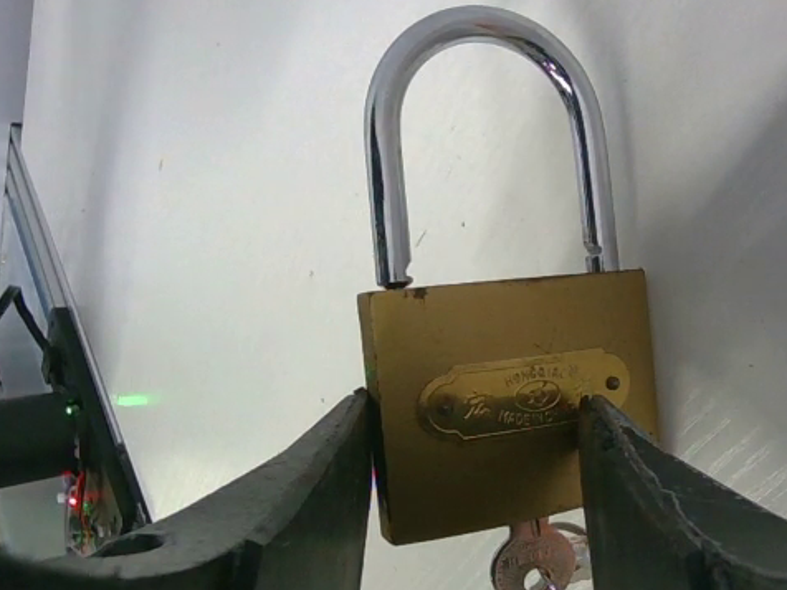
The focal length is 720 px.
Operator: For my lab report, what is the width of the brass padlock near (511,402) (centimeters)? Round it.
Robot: About 6 cm
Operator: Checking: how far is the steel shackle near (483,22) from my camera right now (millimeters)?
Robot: About 163 mm
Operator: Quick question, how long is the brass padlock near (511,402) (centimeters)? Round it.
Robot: About 12 cm
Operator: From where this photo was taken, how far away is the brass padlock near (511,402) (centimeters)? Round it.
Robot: About 15 cm
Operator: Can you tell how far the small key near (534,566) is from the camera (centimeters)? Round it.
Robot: About 17 cm
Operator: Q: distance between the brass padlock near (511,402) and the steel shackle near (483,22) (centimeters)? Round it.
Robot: About 9 cm
